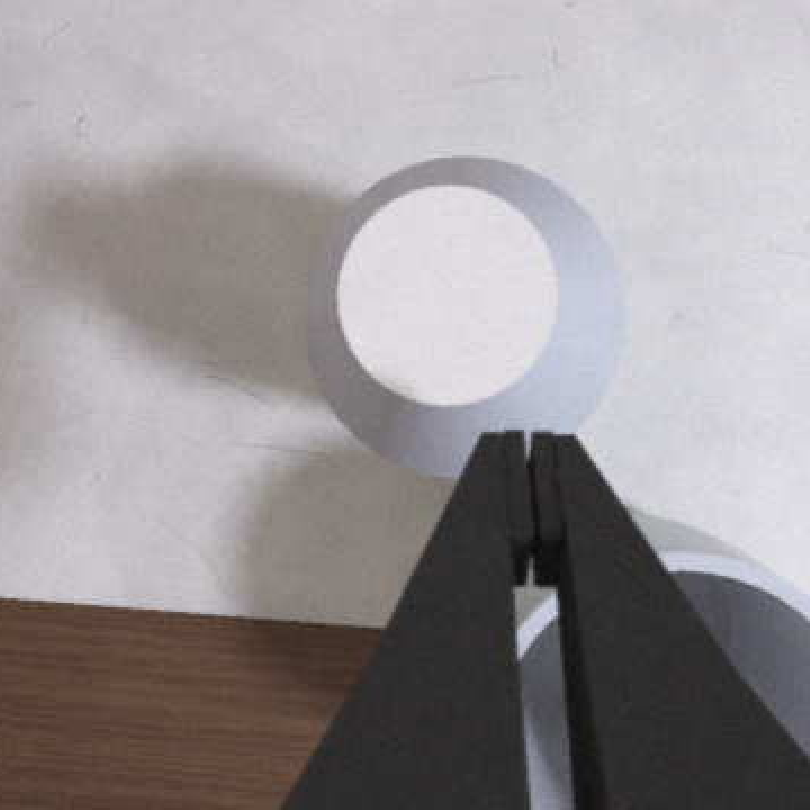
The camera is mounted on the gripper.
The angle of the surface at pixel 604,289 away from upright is 30°.
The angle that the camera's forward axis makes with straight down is 6°.
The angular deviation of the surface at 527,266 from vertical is 90°.
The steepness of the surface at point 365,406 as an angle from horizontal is 60°.
